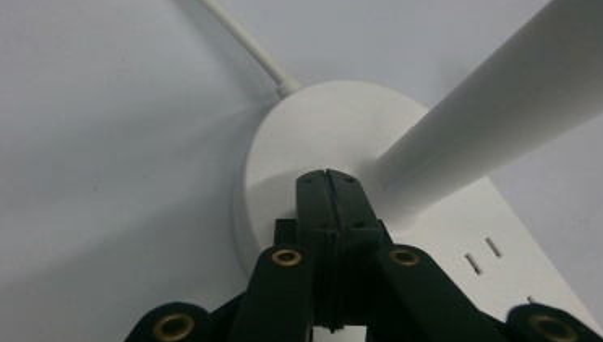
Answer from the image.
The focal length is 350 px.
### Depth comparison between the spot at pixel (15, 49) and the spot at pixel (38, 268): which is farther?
The spot at pixel (15, 49).

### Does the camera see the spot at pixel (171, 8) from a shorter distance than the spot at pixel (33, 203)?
No.

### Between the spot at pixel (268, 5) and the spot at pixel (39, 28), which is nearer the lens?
The spot at pixel (39, 28).

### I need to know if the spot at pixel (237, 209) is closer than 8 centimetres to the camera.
No.

